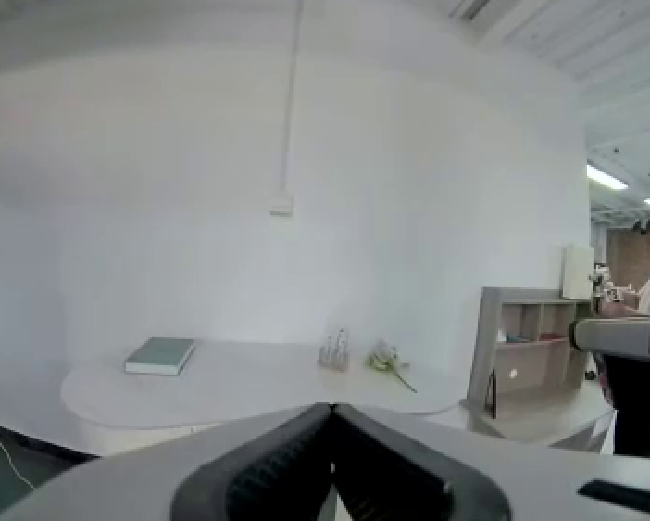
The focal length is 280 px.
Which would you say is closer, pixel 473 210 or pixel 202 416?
pixel 202 416

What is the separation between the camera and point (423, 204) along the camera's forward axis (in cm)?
123.6

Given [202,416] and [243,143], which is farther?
[243,143]

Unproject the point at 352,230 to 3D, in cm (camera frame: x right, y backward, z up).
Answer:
(11.8, -117.9, 12.7)

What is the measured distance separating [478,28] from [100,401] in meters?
2.424

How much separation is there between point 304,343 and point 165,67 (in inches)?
55.37

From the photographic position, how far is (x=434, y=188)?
4.090ft

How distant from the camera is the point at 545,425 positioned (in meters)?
0.989

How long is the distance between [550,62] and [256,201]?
2.255 metres

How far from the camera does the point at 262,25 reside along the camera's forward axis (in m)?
1.118

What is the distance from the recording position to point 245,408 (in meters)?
0.622

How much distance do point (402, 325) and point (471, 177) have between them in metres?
0.816

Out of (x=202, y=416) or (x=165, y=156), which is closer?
(x=202, y=416)

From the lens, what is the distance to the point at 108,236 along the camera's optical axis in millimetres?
1020

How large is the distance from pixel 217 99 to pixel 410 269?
3.749 feet

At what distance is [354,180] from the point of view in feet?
3.878

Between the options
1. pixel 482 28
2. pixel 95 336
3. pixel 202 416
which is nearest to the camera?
pixel 202 416

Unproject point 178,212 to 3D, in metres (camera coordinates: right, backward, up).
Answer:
(-0.599, -1.068, 0.200)

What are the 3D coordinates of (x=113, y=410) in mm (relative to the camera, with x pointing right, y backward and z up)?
(-496, -514, -347)

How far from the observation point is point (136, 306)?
1037 millimetres

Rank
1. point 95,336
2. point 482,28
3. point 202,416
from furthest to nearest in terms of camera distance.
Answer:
point 482,28 > point 95,336 > point 202,416

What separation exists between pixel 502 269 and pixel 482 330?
1.119 ft

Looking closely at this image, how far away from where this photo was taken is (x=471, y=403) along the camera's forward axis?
1241 millimetres
